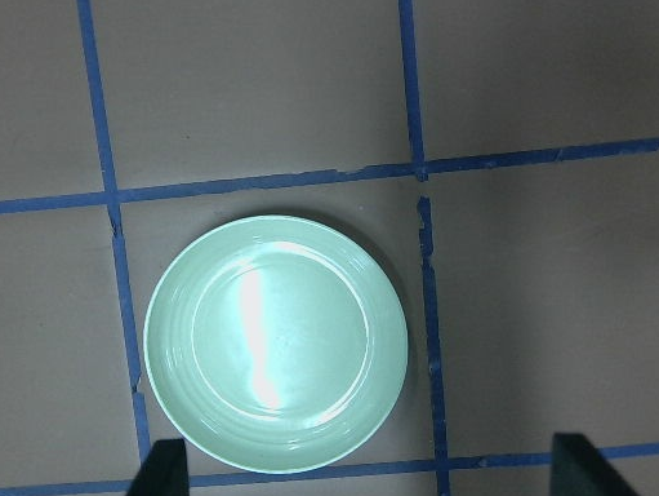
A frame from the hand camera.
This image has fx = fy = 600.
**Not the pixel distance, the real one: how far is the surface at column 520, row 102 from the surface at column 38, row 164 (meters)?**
0.379 m

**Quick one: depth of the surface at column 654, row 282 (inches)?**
18.5 in

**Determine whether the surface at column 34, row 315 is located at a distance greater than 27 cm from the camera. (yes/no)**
Yes

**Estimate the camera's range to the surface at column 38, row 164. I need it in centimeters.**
46.8 cm

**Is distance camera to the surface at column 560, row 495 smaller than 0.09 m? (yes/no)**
No

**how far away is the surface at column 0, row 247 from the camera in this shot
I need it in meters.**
0.479 m

